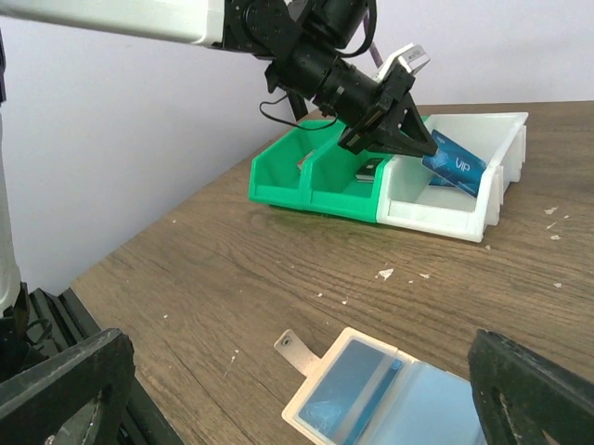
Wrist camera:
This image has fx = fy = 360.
the spot at (87, 268) behind the spot at (418, 156) (depth): 11 inches
which farther the blue card at (353, 389) or the spot at (522, 375): The blue card at (353, 389)
the spot at (423, 149) vs the spot at (428, 65) closest: The spot at (423, 149)
viewer distance to the spot at (122, 286): 22 inches
the spot at (87, 268) distance from the blue card at (353, 389): 24 inches
